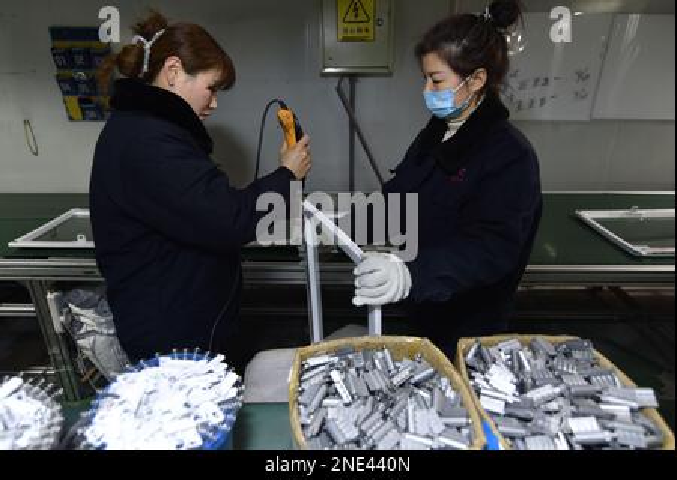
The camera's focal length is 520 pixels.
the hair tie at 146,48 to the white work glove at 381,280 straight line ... 0.92 m
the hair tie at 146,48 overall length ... 0.14 m
